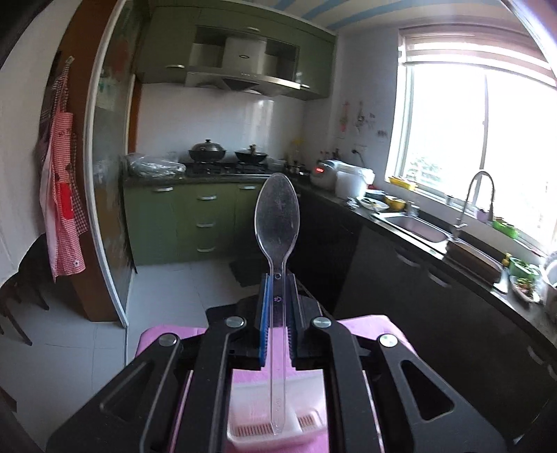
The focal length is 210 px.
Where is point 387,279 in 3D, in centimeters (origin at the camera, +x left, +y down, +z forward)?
(-54.1, 25.0, 92.1)

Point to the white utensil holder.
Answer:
(306, 436)

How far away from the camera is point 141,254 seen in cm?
153.1

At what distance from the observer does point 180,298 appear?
55.49 inches

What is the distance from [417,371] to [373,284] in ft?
3.579

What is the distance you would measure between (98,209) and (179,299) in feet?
2.856

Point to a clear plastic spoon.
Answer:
(277, 216)

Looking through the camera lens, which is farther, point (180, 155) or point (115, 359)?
point (180, 155)

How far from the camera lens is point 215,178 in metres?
1.546

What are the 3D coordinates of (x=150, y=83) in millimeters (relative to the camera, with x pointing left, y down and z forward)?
(1154, -1333, 1371)

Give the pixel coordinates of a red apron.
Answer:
(63, 195)

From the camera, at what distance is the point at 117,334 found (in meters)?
0.959

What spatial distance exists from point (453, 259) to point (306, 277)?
1.097m

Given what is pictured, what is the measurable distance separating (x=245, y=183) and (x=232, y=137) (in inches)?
25.89

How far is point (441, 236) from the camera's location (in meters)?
0.963

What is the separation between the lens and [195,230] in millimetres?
1644

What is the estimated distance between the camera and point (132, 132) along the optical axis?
1.446m

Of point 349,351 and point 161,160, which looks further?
point 161,160

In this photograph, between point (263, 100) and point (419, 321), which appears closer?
point (419, 321)

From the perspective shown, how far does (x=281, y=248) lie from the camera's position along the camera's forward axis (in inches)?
4.75
